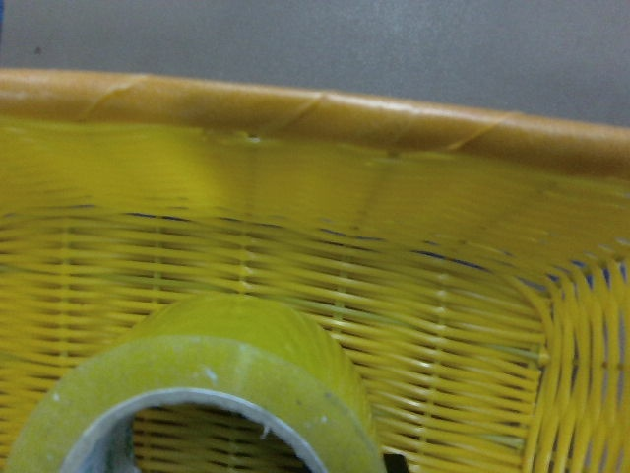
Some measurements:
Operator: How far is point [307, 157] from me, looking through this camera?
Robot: 12.0 centimeters
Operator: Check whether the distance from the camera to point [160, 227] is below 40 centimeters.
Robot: Yep
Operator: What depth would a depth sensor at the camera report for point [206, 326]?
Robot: 12.2 centimeters
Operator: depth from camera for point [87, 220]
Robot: 17.0 centimeters
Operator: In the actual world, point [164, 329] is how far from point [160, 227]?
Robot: 6.2 centimeters
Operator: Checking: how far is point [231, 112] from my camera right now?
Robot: 10.8 centimeters
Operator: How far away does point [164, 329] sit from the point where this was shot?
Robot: 11.8 centimeters
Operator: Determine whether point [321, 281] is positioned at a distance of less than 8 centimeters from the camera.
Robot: Nope
